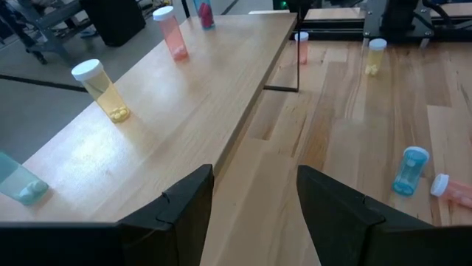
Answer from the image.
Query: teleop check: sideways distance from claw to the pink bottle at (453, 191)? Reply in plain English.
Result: The sideways correction needed to align the end effector with the pink bottle at (453, 191) is 23.3 cm to the right.
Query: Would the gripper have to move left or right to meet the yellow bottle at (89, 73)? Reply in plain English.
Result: Relative to the gripper, the yellow bottle at (89, 73) is on the left.
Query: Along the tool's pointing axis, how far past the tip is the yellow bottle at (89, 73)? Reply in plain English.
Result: Moving straight along its axis, the tool tip reaches the level of the yellow bottle at (89, 73) after 12.3 cm.
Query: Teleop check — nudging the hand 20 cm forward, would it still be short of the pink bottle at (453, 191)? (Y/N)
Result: N.
